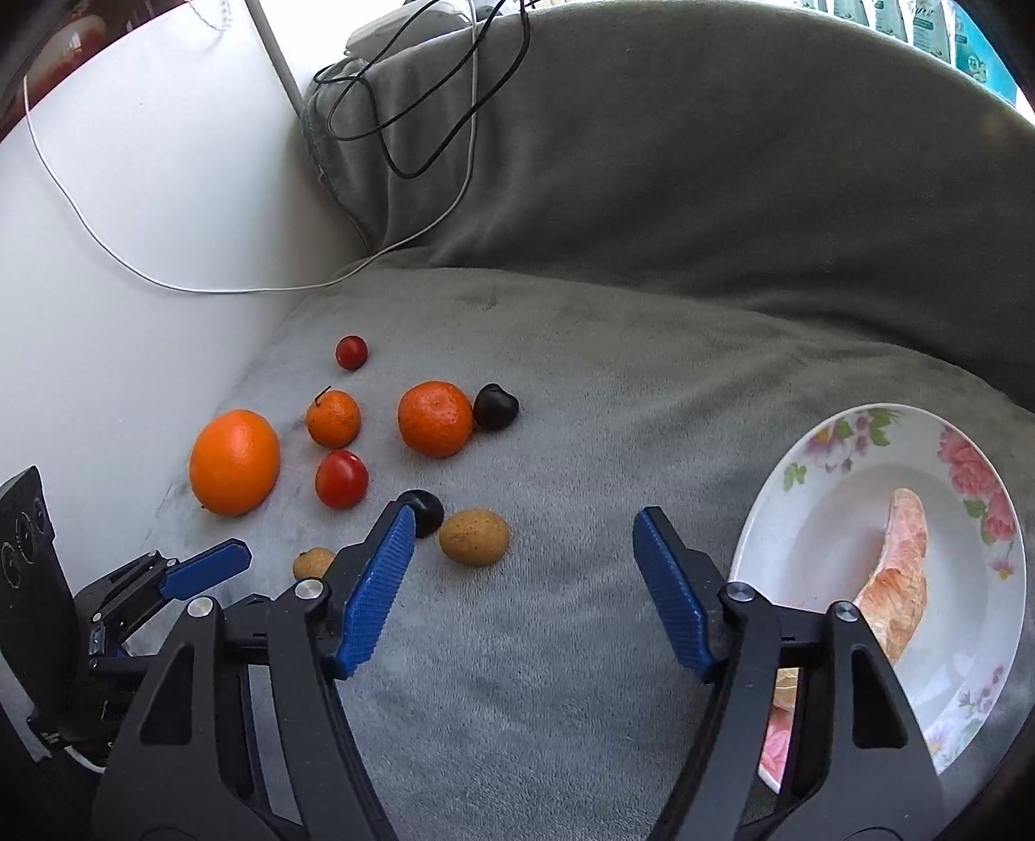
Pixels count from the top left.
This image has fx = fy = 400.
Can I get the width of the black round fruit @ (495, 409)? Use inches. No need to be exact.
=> about 1 inch
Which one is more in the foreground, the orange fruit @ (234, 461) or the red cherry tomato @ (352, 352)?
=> the orange fruit
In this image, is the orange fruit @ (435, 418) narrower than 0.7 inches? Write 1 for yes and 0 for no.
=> 0
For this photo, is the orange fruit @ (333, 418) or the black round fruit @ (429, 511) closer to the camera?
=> the black round fruit
